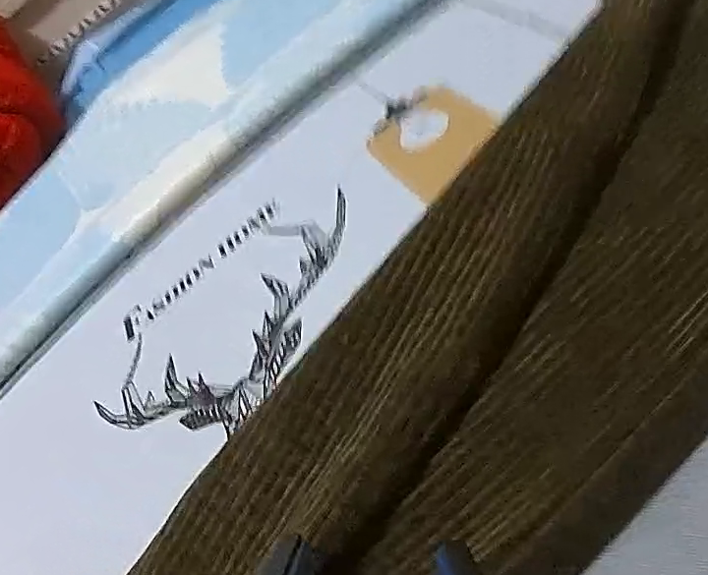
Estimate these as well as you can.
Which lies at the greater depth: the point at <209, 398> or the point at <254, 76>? the point at <254, 76>
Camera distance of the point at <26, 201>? about 677 mm
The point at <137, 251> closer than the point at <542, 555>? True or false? false
